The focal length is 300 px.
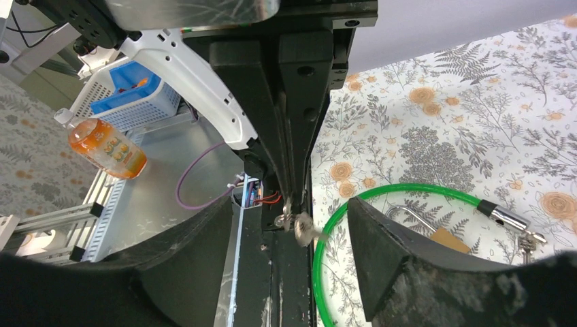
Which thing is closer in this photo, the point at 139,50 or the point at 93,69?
the point at 139,50

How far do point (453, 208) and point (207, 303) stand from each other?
412 mm

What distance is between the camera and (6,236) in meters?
0.709

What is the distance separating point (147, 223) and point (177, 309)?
60.5cm

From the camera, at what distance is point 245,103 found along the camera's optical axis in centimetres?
14.2

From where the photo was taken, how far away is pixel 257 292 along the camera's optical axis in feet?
1.474

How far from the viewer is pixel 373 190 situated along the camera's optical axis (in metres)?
0.475

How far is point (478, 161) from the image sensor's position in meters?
0.452

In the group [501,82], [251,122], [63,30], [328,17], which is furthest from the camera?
[63,30]

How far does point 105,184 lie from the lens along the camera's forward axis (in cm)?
74.7

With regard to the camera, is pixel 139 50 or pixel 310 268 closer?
pixel 139 50

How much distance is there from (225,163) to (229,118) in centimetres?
24.7

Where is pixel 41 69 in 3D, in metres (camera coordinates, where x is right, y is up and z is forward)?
(-2.033, 0.790, 2.369)

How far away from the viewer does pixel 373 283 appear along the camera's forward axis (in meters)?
0.104

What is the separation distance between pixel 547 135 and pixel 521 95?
0.091 m

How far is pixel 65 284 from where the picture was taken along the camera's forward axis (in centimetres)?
4.5

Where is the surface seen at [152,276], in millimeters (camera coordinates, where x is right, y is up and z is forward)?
(-31, -25, 66)

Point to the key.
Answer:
(305, 230)
